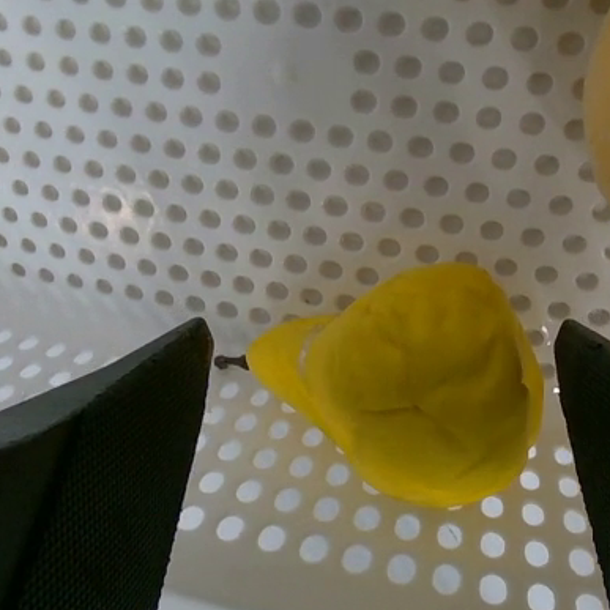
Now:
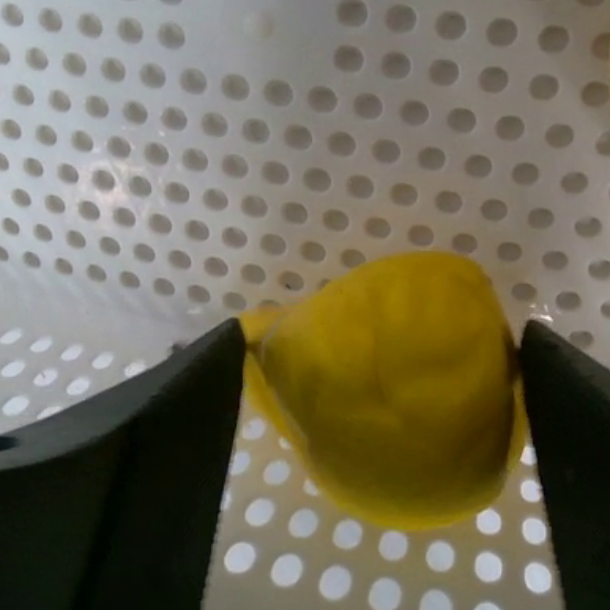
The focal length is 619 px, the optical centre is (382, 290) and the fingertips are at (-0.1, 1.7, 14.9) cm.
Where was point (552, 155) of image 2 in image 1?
[541, 182]
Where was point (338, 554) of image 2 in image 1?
[359, 534]
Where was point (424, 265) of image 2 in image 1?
[440, 279]
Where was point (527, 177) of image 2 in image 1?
[520, 201]
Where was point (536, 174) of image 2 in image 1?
[528, 198]
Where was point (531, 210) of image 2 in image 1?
[524, 230]
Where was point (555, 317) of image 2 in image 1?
[547, 325]
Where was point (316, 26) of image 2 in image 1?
[335, 73]
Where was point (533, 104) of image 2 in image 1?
[524, 139]
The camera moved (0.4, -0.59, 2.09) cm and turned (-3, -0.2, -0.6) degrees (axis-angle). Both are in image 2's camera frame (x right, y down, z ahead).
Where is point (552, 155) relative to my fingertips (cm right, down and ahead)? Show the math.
Same point in image 1: (541, 182)
Lens distortion: small
Corrected for the turn = (541, 182) rotated by (3, 0.2, 0.6) degrees = (546, 150)
Disparity in x = 546 − 552 = -6 px, too small to triangulate
Depth ≈ 14.9 cm
Right of the camera = (x − centre x) × depth ÷ focal length = (552 − 382) × 14.9 ÷ 619 = 4.1 cm
Down from the camera = (y − centre y) × depth ÷ focal length = (155 − 290) × 14.9 ÷ 619 = -3.2 cm
From the fingertips = (right, down, depth) − fingertips = (4.1, -3.2, 14.9) − (-0.1, 1.7, 14.9) = (4.2, -4.9, 0.0) cm
Between the fingers? no
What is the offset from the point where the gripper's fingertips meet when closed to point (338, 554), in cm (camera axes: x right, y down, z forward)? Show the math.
Same point in image 1: (359, 534)
Lens distortion: small
Corrected for the turn = (359, 534) rotated by (3, 0.2, 0.6) degrees = (359, 497)
Disparity in y = 497 − 554 = -57 px
Pixels from centre = 497 − 290 = 207 px
Depth = (focal length × move down − pixels from centre × move ahead) ÷ disparity = (619 × (-0.59) − 207 × 2.09) ÷ (-57) = (-365.21 − 432.63) ÷ (-57) = -797.84 ÷ (-57) = 14.0 cm
Right of the camera = (x − centre x) × depth ÷ focal length = (338 − 382) × 14.0 ÷ 619 = -1.0 cm
Down from the camera = (y − centre y) × depth ÷ focal length = (554 − 290) × 14.0 ÷ 619 = 6.0 cm
From the fingertips = (right, down, depth) − fingertips = (-1.0, 6.0, 14.0) − (-0.1, 1.7, 14.9) = (-0.9, 4.3, -0.9) cm
Between the fingers? no
